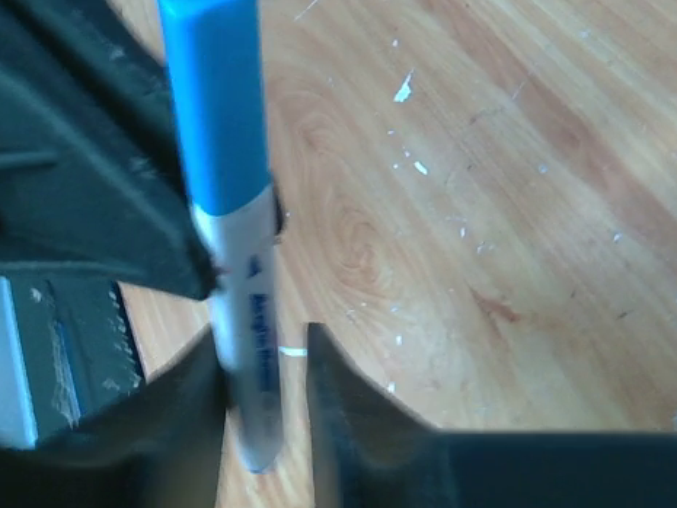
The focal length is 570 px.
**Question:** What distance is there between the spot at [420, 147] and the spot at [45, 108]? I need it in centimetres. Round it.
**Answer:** 20 centimetres

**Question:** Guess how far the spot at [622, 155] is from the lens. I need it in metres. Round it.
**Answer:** 0.22 metres

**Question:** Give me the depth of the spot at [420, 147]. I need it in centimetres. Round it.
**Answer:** 27 centimetres

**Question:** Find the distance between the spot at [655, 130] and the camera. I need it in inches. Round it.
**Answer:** 8 inches

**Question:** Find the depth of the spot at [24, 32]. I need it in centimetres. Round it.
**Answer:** 9 centimetres

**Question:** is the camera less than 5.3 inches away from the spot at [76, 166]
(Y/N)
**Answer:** Y

